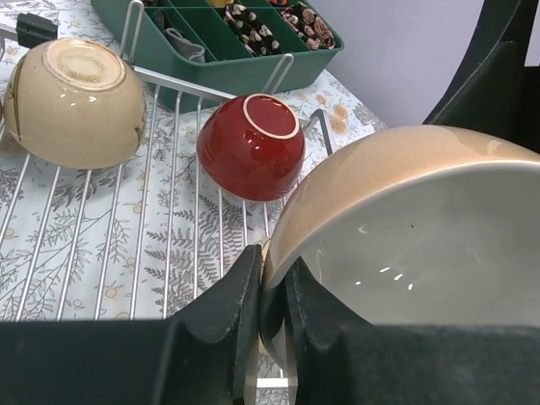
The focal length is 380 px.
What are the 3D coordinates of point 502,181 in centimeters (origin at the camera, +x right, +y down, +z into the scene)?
(8.2, -0.7, 13.1)

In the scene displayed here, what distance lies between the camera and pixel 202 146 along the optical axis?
377 millimetres

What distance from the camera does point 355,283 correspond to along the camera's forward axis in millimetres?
169

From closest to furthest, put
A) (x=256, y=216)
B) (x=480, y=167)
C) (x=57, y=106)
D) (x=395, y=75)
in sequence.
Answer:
(x=480, y=167), (x=57, y=106), (x=256, y=216), (x=395, y=75)

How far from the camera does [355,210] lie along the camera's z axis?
9.5 cm

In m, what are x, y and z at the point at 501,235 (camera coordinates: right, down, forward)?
(0.091, 0.013, 0.146)

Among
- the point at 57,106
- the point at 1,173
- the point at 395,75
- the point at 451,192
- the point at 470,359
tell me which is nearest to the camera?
the point at 470,359

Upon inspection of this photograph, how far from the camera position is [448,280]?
16.2 cm

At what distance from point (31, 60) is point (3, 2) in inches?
9.57

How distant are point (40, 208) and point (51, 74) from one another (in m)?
0.119

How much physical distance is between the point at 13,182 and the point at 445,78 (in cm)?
62.2

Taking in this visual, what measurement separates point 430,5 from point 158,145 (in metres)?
0.476

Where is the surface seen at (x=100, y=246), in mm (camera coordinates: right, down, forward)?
(-151, 39, 337)

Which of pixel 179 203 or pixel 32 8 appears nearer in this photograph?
pixel 179 203

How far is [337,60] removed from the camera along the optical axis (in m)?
0.710

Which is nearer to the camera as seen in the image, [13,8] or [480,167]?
[480,167]

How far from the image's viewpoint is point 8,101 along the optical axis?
0.977 feet

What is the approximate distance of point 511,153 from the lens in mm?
96

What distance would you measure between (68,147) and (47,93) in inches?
1.67

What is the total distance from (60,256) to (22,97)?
129mm

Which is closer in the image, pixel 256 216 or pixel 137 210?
pixel 137 210

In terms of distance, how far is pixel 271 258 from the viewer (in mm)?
116

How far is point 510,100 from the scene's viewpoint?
182 millimetres
